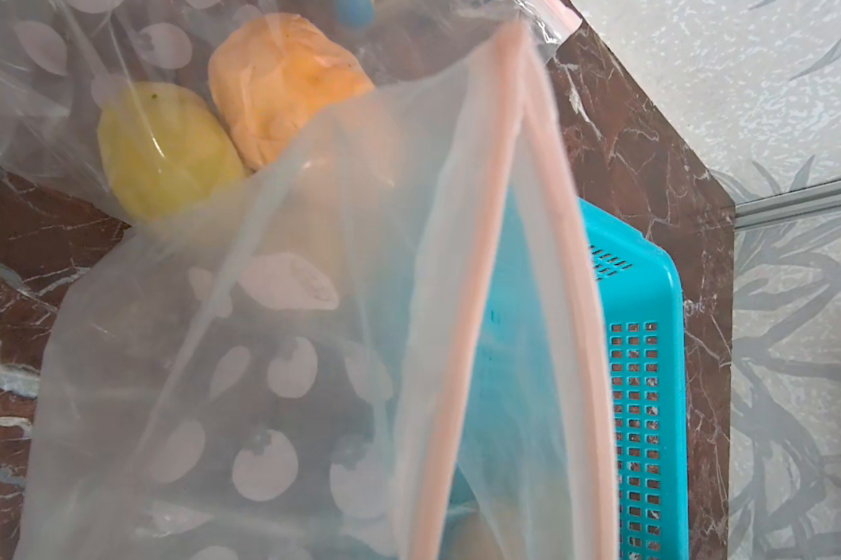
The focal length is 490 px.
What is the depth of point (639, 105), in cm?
61.3
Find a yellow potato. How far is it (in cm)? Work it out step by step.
Position in the image: (171, 159)
Opposite edges: (105, 173), (215, 118)
Apparent size = sqrt((215 - 105)^2 + (173 - 118)^2) = 123 px
Real size ≈ 4.8 cm
Depth = focal length * real size / apparent size = 490 * 4.8 / 123 = 19.1 cm
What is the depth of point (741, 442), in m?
0.748
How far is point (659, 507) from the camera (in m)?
0.372
